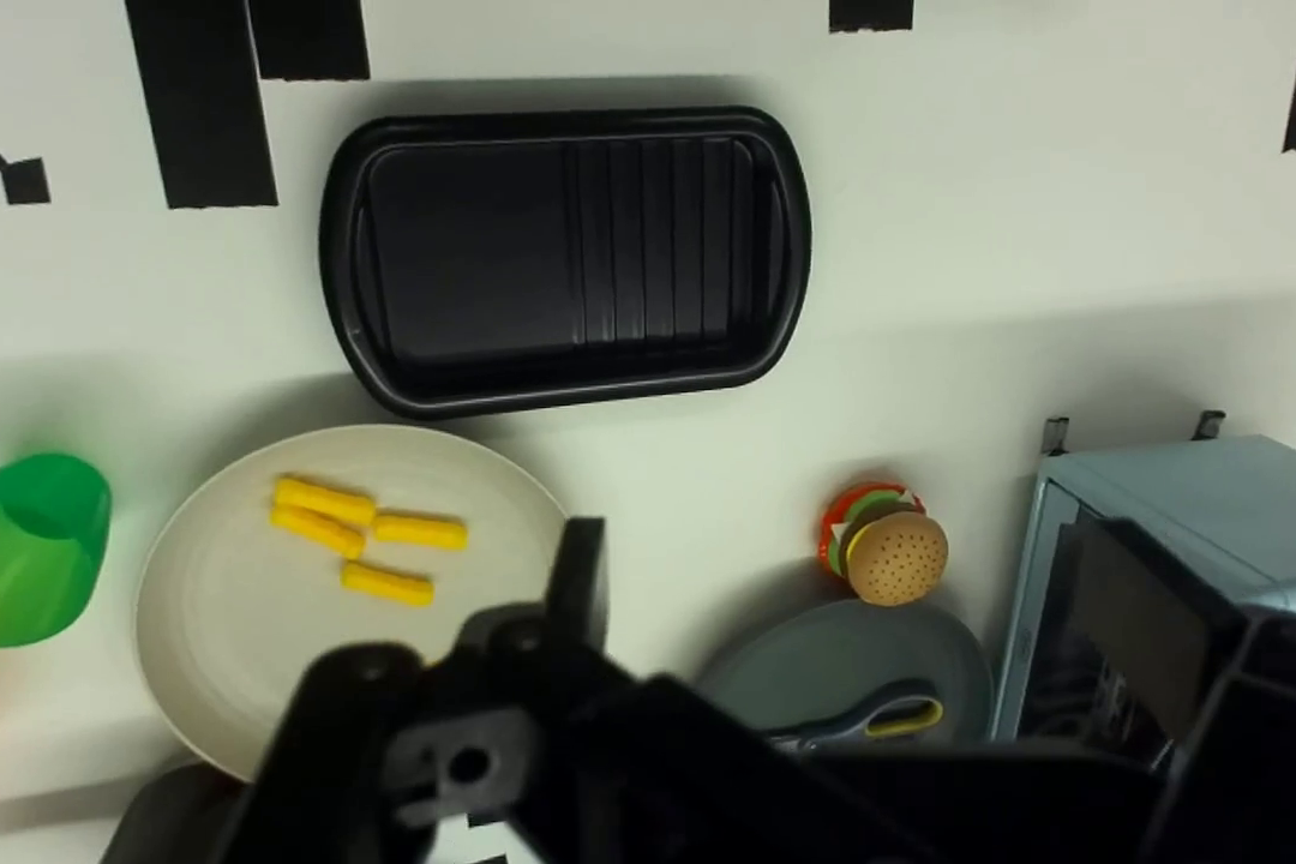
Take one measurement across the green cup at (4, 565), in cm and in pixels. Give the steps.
Actual size ~ 8.4 cm
Opposite edges: (4, 466), (4, 648)
Apparent size = 648 - 466 = 182 px
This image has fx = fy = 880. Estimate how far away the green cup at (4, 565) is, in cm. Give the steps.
Distance from the camera = focal length * actual size / apparent size = 880 * 8.4 / 182 = 40.6 cm
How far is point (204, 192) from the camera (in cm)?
42.0
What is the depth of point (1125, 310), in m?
0.58
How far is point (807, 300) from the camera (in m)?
0.52
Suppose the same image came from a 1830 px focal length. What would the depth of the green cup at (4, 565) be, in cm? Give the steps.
Distance from the camera = focal length * actual size / apparent size = 1830 * 8.4 / 182 = 84.5 cm
